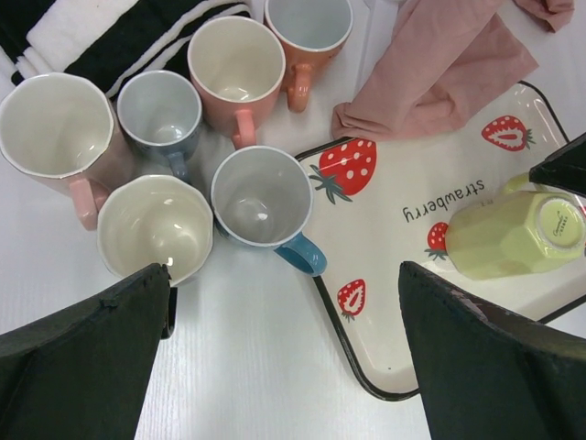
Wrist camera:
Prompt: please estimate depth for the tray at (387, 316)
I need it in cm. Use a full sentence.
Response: The camera's distance to the tray at (387, 316) comes out to 40.7cm.

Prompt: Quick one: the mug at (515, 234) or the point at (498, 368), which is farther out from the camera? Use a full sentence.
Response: Of the two, the point at (498, 368) and the mug at (515, 234), the farther is the mug at (515, 234).

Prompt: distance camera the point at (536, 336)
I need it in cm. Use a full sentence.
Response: The range from the camera to the point at (536, 336) is 7.9cm.

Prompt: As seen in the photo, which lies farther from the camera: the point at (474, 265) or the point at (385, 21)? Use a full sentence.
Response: Given the point at (474, 265) and the point at (385, 21), the farther one from the lens is the point at (385, 21).

